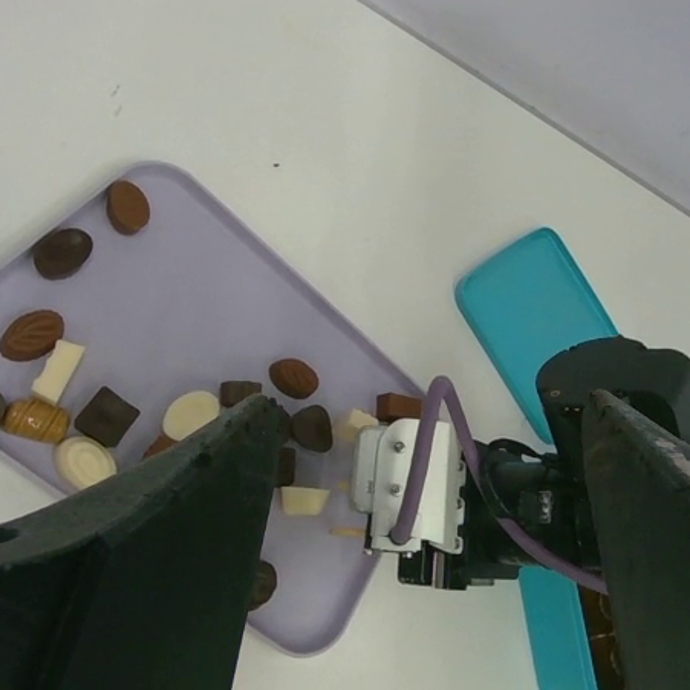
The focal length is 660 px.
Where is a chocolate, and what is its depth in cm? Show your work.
Pixel: (63, 250)
Endpoints: (40, 274), (82, 232)
Apparent size = √((82 − 40)² + (274 − 232)²) = 59 px
Actual size ≈ 3.5 cm
Distance from the camera = focal length × actual size ÷ apparent size = 660 × 3.5 ÷ 59 = 39.2 cm
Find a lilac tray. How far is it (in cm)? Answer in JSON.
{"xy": [185, 306], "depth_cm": 44.8}
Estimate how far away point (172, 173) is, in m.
0.473
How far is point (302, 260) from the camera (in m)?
0.525
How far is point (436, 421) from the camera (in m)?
0.305
